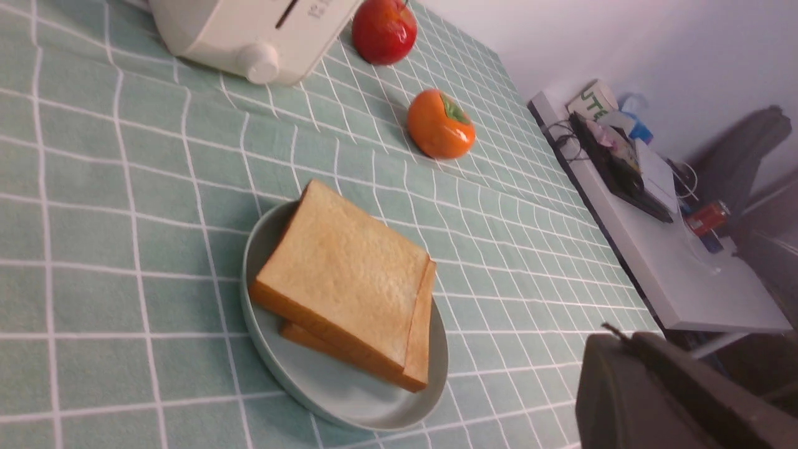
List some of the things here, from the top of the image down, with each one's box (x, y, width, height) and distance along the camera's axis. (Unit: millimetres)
red apple: [352, 0, 66, 65]; 674 mm
white toaster: [150, 0, 211, 85]; 444 mm
orange persimmon: [407, 89, 69, 70]; 641 mm
toasted bread slice: [249, 180, 181, 193]; 392 mm
red can: [685, 200, 45, 36]; 1552 mm
gray plate: [241, 201, 207, 230]; 379 mm
toasted bread slice: [280, 261, 156, 132]; 397 mm

